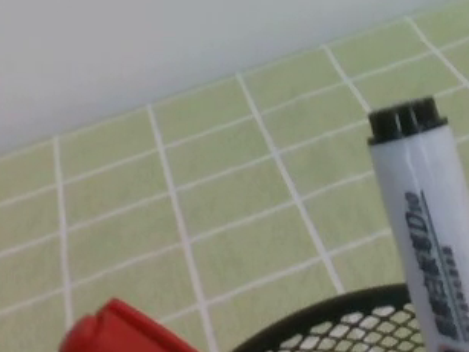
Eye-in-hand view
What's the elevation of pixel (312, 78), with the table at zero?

0.000m

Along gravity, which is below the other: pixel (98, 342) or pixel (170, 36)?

pixel (170, 36)

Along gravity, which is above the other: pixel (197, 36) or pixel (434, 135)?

pixel (434, 135)

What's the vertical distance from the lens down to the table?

0.225m

